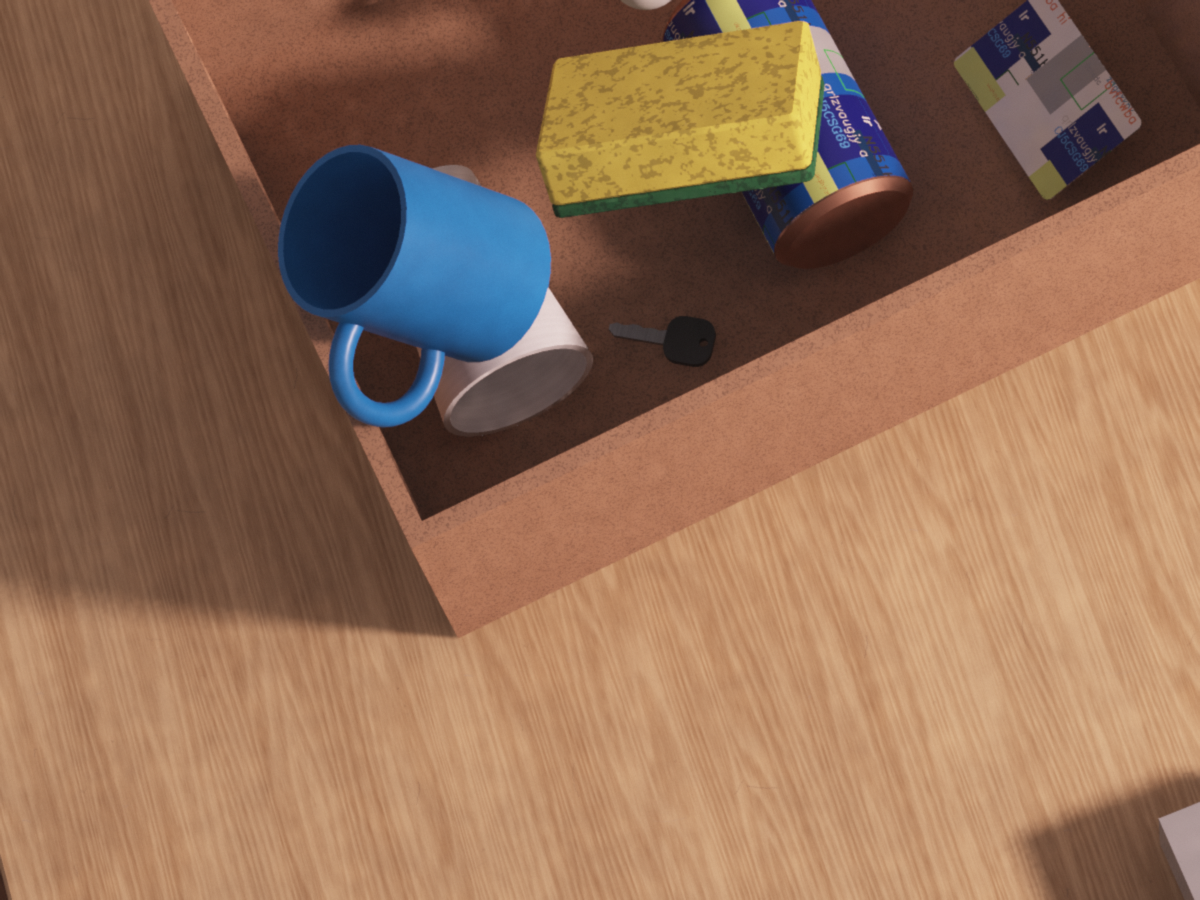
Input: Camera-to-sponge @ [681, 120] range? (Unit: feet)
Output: Around 6.1 feet.
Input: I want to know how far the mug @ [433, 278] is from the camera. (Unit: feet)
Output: The mug @ [433, 278] sits about 5.9 feet away.
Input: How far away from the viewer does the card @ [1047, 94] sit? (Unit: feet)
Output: It's 6.4 feet away.
